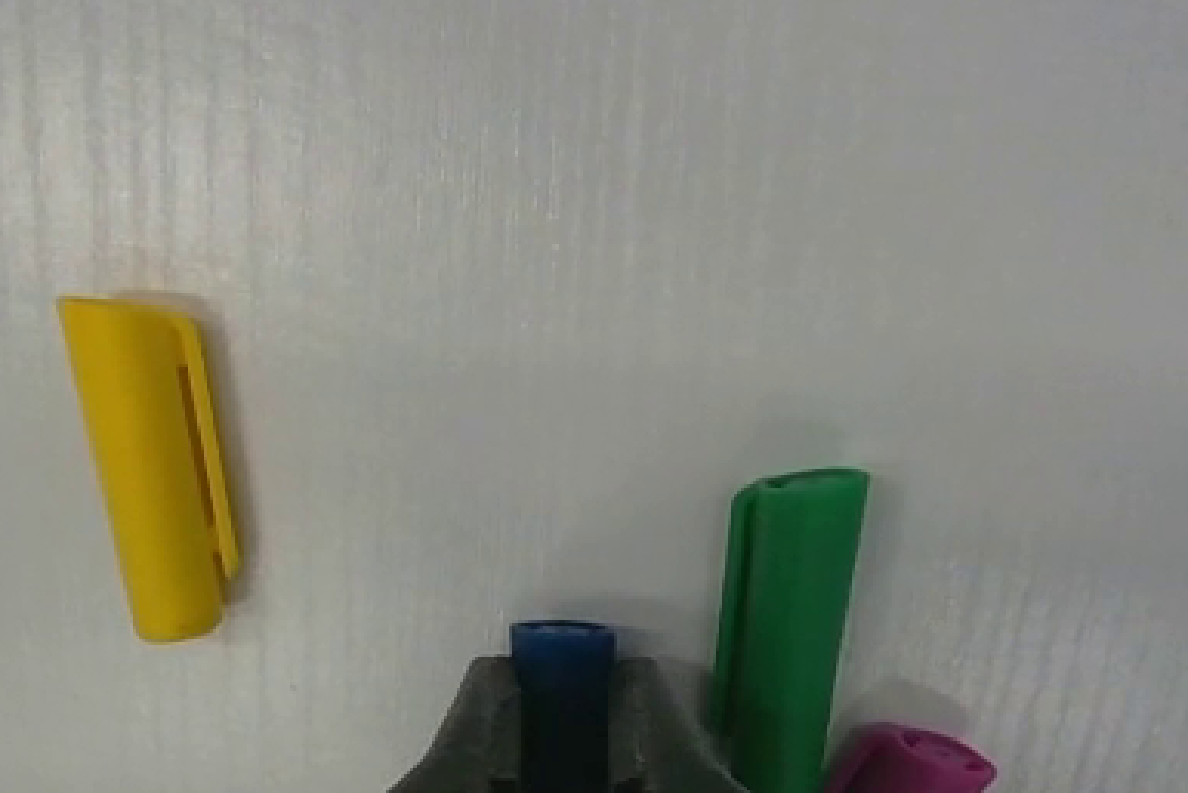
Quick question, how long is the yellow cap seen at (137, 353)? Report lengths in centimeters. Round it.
4cm.

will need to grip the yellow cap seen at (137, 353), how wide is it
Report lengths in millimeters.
14mm.

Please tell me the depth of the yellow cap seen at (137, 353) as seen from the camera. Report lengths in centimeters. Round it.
14cm.

